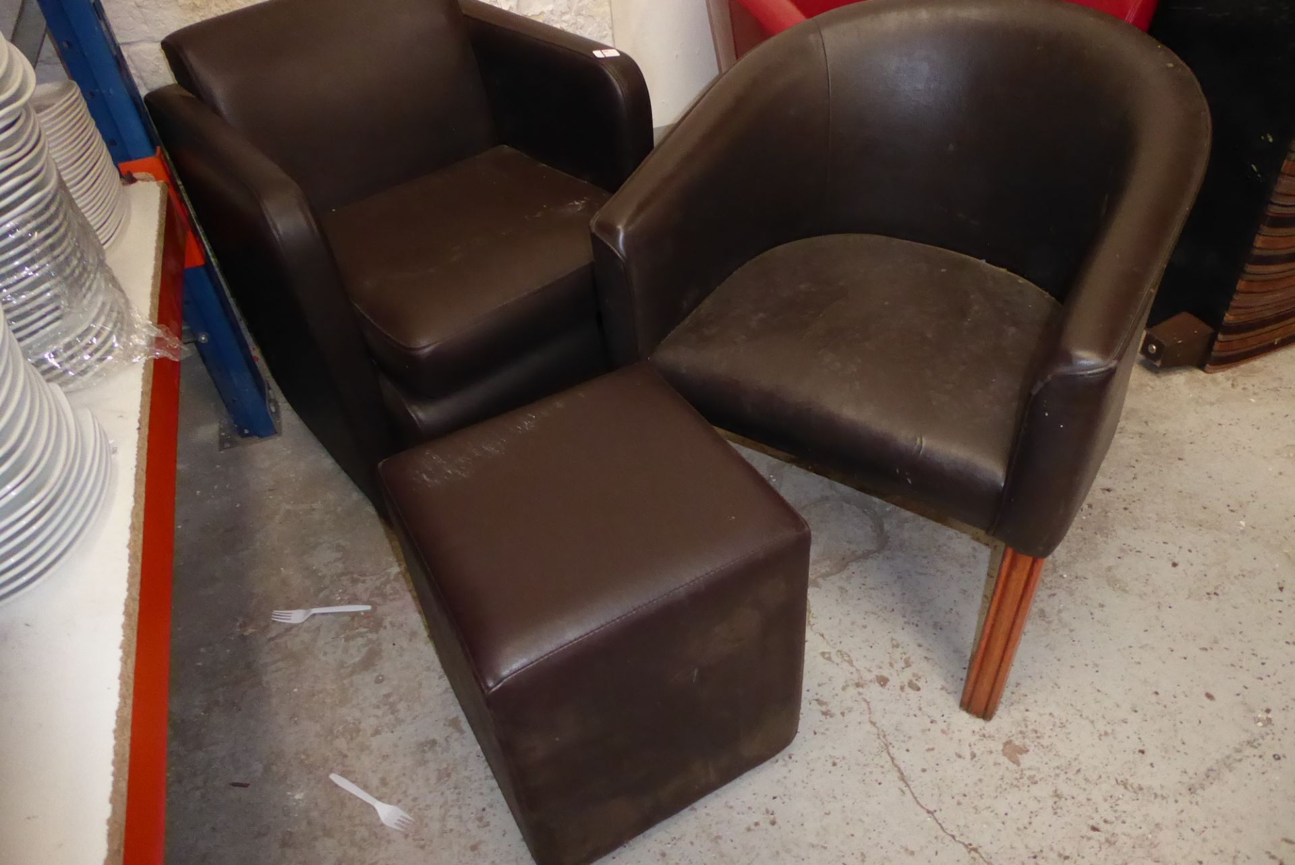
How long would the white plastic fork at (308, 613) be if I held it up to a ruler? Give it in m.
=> 0.16 m or so.
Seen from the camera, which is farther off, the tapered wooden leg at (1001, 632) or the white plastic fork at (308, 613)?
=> The white plastic fork sits farther back.
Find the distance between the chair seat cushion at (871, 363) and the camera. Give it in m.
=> It's about 1.64 m away.
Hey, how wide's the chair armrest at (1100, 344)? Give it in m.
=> About 0.09 m, judging by the image.
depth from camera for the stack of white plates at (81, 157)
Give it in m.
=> That's 1.72 m.
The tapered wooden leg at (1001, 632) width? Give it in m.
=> I'd say 0.05 m.
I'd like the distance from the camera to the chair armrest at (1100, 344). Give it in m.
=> 1.34 m, roughly.
